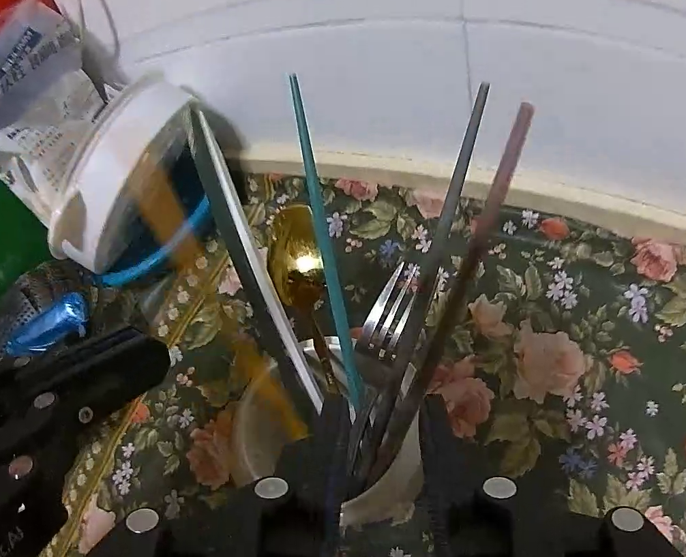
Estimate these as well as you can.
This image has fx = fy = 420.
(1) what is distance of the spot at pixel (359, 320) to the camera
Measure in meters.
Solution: Estimated at 0.317m.
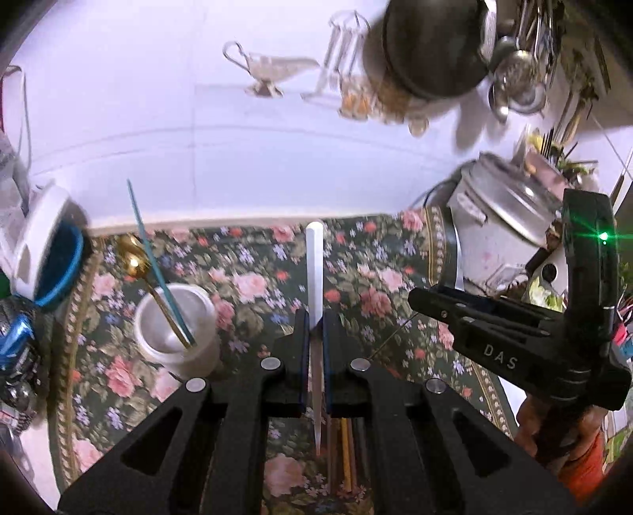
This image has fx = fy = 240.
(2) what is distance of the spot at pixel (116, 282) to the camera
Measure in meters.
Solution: Estimated at 0.296m.
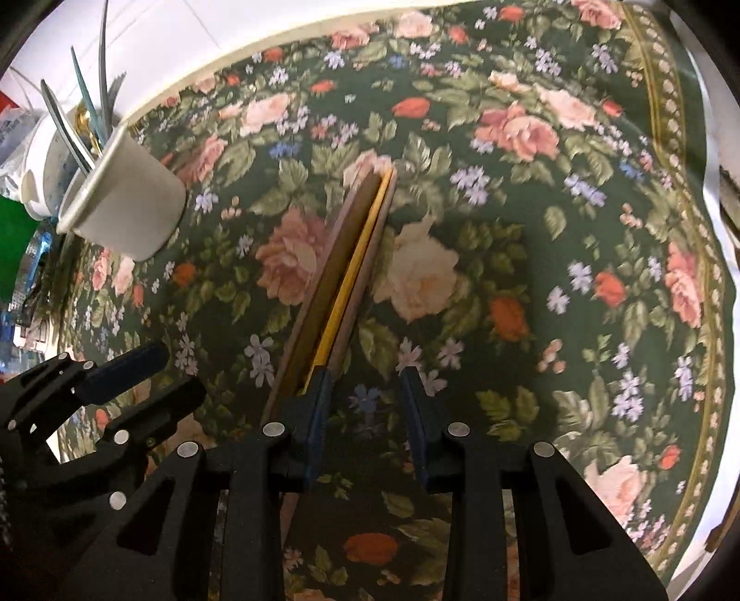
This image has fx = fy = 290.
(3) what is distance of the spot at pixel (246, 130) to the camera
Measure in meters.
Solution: Estimated at 0.201m.
